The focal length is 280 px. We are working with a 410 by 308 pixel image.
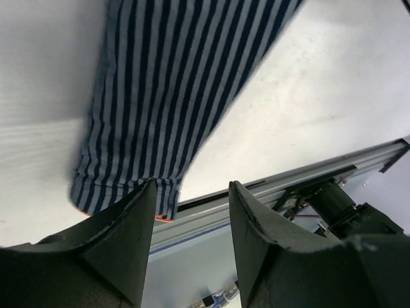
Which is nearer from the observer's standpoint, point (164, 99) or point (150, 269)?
point (164, 99)

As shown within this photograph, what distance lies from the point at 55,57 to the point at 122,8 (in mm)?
39

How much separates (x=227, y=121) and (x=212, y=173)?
69 millimetres

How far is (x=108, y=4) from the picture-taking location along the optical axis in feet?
0.401

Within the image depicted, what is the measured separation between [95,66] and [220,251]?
1.452 ft

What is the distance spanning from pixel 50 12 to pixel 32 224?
0.517ft

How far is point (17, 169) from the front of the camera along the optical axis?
0.161 meters

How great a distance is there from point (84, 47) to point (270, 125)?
186 mm

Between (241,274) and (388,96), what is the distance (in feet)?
1.229

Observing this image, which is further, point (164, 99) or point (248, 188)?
point (248, 188)

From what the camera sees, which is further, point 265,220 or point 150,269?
point 150,269

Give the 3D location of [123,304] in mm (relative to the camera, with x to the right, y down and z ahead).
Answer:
(-26, 49, 89)

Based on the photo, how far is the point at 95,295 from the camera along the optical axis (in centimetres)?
6.7

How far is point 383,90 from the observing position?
34.6cm

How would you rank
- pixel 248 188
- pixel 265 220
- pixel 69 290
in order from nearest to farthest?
pixel 69 290 < pixel 265 220 < pixel 248 188

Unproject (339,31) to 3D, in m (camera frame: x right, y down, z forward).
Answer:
(0.107, -0.097, 0.217)

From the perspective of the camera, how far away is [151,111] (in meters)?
0.154

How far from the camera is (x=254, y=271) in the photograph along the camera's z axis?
0.251 feet

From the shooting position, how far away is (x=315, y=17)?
0.193 m

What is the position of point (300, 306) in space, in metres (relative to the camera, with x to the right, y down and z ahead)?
(0.018, 0.028, 0.051)

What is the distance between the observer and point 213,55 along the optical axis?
0.136m

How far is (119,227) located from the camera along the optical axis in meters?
0.085

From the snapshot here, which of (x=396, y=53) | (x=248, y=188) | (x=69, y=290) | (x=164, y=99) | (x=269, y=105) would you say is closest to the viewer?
(x=69, y=290)
